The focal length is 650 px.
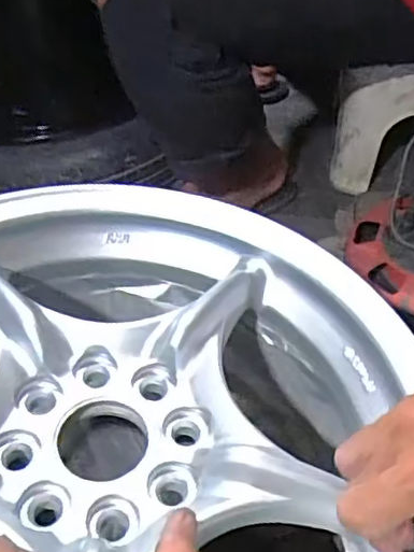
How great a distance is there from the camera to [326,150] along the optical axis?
1.002m

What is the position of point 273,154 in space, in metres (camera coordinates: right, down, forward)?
(0.098, -0.178, 0.952)

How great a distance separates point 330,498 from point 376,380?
0.341 feet

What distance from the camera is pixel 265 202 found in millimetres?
966

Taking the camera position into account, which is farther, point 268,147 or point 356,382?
point 268,147

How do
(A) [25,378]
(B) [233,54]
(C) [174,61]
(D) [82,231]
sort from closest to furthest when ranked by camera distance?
1. (A) [25,378]
2. (D) [82,231]
3. (C) [174,61]
4. (B) [233,54]

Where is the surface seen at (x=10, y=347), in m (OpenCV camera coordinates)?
(-0.124, 0.045, 0.411)

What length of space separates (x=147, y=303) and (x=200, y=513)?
0.697ft

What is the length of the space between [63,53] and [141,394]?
2.074ft

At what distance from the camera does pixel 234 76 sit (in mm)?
707

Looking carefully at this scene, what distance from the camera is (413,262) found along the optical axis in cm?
76.3

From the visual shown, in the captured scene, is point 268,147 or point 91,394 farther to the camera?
point 268,147

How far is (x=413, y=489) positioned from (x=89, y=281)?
1.021ft

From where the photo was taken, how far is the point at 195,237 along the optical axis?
19.76 inches

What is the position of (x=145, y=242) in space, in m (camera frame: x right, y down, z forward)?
(-0.047, -0.026, 0.505)

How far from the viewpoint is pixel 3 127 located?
87.3 cm

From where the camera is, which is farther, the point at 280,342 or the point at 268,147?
the point at 268,147

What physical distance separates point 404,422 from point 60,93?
79.7cm

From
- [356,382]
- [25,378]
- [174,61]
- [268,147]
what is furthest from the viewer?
[268,147]

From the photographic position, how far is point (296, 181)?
0.970 metres

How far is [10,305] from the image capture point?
0.417 metres

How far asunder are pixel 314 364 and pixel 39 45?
632 mm

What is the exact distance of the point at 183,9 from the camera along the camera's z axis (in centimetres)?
60.2
